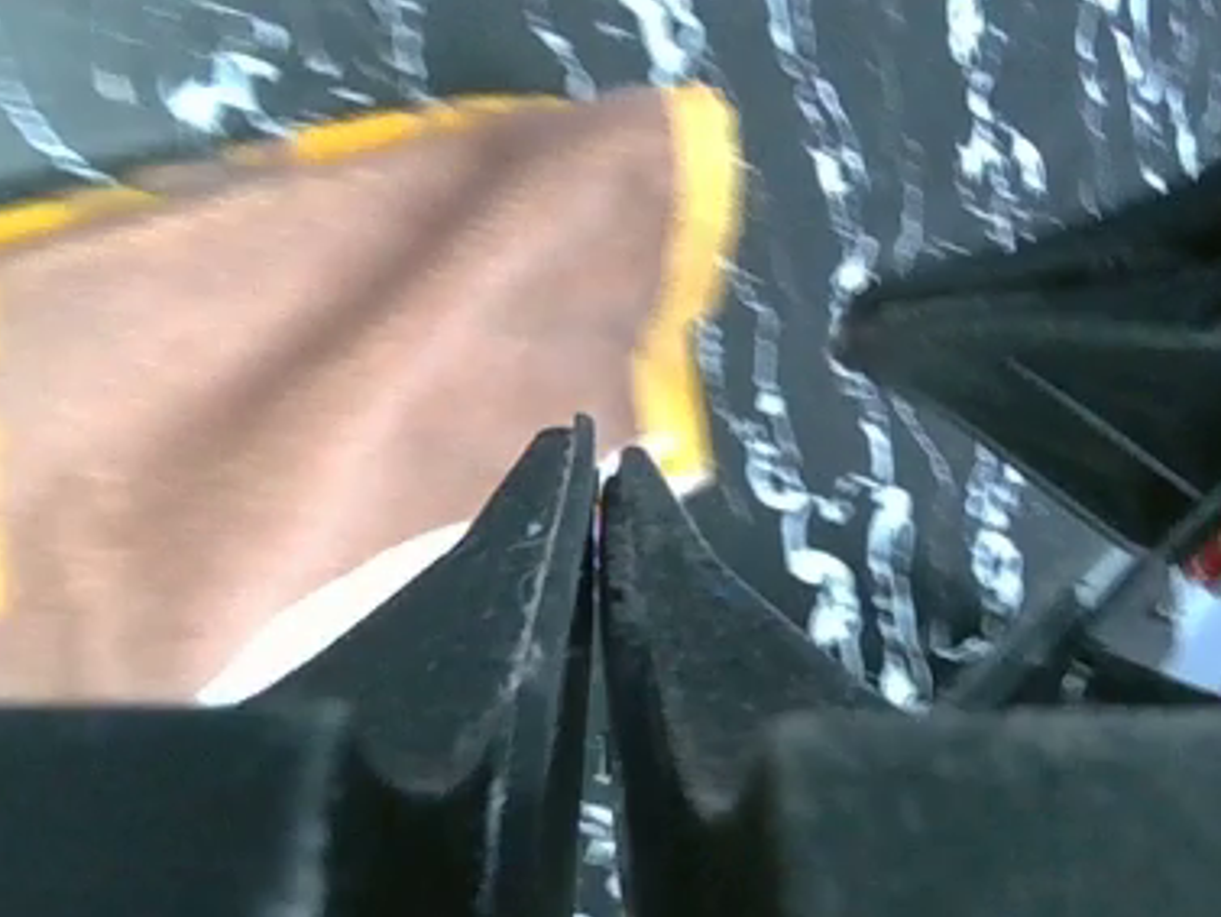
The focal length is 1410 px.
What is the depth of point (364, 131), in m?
0.337
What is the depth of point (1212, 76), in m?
0.666
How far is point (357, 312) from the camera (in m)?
0.326
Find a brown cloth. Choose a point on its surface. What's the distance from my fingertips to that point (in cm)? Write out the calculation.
Where the fingertips would meet: pixel (591, 460), depth ≈ 14.9 cm
Brown cloth: pixel (56, 422), depth ≈ 27.5 cm
Forward = object depth - fingertip depth = 27.5 - 14.9 = 12.6 cm
Right of the fingertips ≈ -10.7 cm
Down from the fingertips ≈ 0.9 cm
Straight-line distance = √(forward² + right² + down²) = √(12.6² + (-10.7)² + 0.9²) = 16.6 cm
